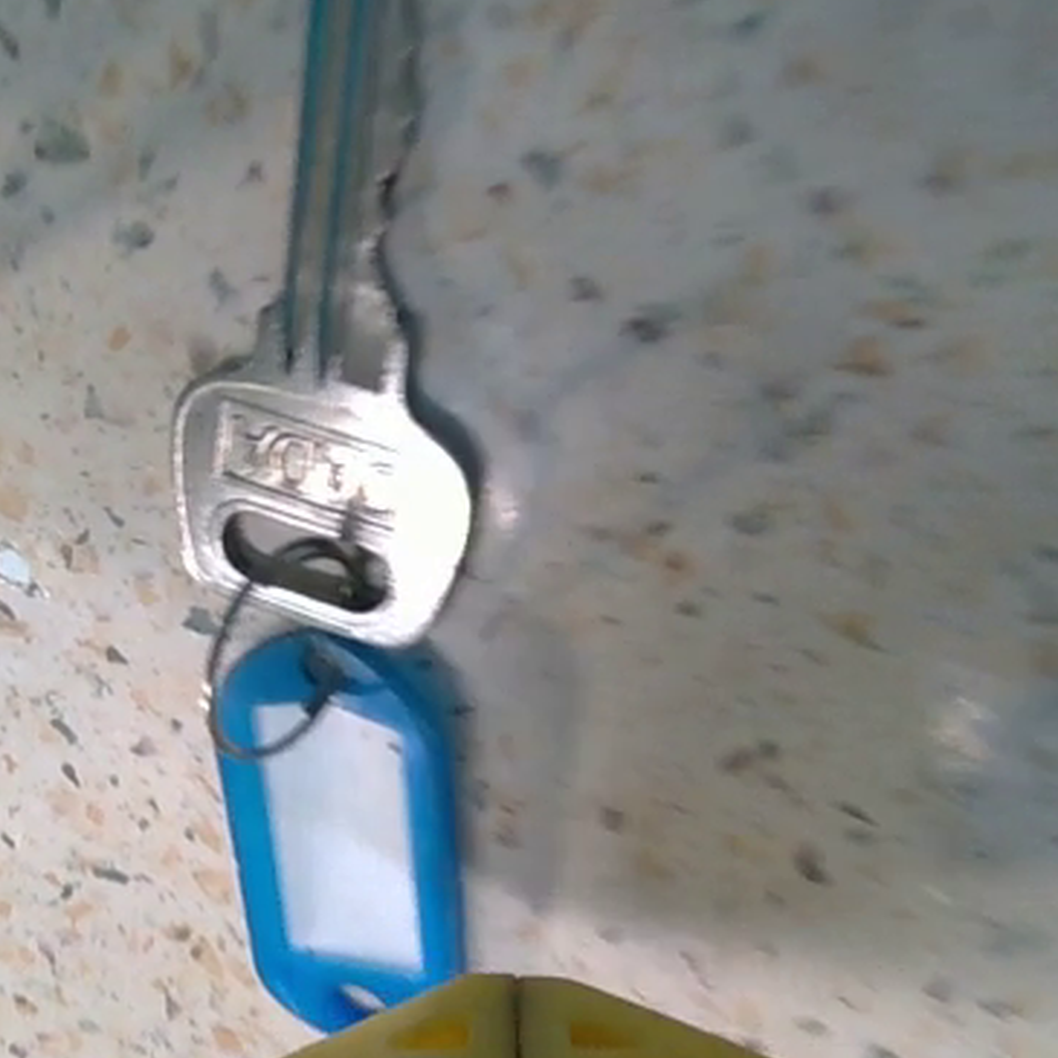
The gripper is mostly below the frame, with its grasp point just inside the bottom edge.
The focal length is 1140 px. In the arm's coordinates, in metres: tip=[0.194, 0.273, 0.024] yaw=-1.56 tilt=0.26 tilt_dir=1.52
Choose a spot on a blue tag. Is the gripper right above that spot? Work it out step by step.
Blue tag: pixel (343, 836)
Where the gripper would land: (560, 924)
Error right in the image ≈ -0.020 m
Error up in the image ≈ 0.008 m
Image right, in the arm's axes = (cos(yaw), sin(yaw)) = (cos(-1.56), sin(-1.56)) = (0.011, -1.000)
Image up, in the arm's axes = (-sin(yaw), cos(yaw)) = (1.000, 0.011)
Move = error right × image right + error up × image up = -0.020 × (0.011, -1.000) + 0.008 × (1.000, 0.011) = (0.008, 0.020) m
Goal = tip + move = (0.194, 0.273) + (0.008, 0.020) = (0.202, 0.293) m
Distance to move = √(0.008² + 0.020²) = 0.022 m
Lined up (within 0.02 m)? 0.022 ≥ 0.02, so no
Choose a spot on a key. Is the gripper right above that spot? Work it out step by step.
Key: pixel (323, 502)
Where the gripper would land: (560, 924)
Error right in the image ≈ -0.020 m
Error up in the image ≈ 0.040 m
Image right, in the arm's axes = (cos(yaw), sin(yaw)) = (cos(-1.56), sin(-1.56)) = (0.011, -1.000)
Image up, in the arm's axes = (-sin(yaw), cos(yaw)) = (1.000, 0.011)
Move = error right × image right + error up × image up = -0.020 × (0.011, -1.000) + 0.040 × (1.000, 0.011) = (0.040, 0.020) m
Goal = tip + move = (0.194, 0.273) + (0.040, 0.020) = (0.234, 0.293) m
Distance to move = √(0.040² + 0.020²) = 0.045 m
Lined up (within 0.02 m)? 0.045 ≥ 0.02, so no
